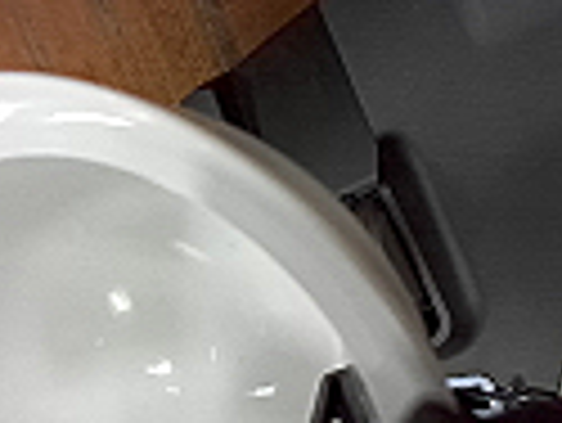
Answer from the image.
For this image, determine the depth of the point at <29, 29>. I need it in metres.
1.152 m

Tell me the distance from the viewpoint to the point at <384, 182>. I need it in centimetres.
39.7 cm

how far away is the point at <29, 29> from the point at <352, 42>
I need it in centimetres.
109.0 cm

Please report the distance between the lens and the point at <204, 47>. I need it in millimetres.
871 mm

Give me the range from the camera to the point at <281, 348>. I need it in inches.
6.3 in

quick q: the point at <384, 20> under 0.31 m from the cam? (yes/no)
No

